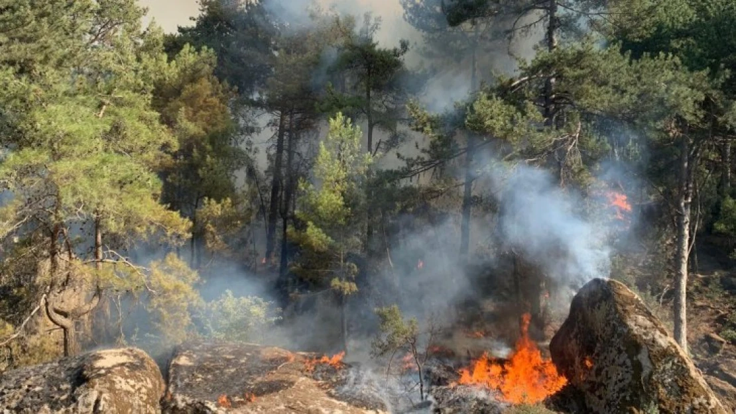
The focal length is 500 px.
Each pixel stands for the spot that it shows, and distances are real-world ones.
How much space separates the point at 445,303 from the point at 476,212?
27.0 feet

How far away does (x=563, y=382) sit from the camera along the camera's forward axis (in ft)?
39.8

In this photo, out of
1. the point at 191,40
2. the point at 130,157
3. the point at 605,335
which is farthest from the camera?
the point at 191,40

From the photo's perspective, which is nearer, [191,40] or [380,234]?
[380,234]

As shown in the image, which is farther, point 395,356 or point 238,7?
point 238,7

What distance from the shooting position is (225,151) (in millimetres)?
21703

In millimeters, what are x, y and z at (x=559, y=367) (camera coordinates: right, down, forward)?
(4886, 4115, 12648)

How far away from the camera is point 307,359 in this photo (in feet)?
41.6

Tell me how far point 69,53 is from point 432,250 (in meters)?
18.4

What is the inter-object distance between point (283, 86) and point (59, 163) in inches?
666

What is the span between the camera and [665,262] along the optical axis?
2166cm

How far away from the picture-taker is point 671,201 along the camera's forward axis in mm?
20562

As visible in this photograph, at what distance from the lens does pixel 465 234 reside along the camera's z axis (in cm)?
2355

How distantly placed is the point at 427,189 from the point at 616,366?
10.0m

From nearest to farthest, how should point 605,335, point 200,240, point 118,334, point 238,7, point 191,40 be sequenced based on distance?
point 605,335
point 118,334
point 200,240
point 191,40
point 238,7

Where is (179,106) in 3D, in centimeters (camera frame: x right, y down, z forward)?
(-783, -416, 2056)

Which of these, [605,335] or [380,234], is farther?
[380,234]

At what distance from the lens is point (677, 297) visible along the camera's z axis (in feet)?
56.8

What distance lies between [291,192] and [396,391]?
19.1 meters

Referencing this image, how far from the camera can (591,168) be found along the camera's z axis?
695 inches

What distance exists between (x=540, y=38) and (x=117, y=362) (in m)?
37.4

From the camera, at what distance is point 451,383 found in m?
14.2

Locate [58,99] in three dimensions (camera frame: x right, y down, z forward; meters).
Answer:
(-7.33, -2.54, 11.71)
